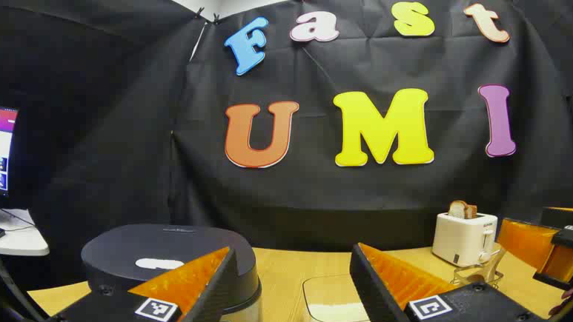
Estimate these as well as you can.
Of pixel (362, 271) and pixel (448, 188), the more remote from the camera is pixel (448, 188).
Along the optical axis, pixel (475, 121) is offset behind pixel (425, 288) by 47.1cm.
Pixel (405, 16) appears at a camera distance of 65.5cm.
Pixel (179, 191) and pixel (362, 271) sit about 96.7cm from each other.
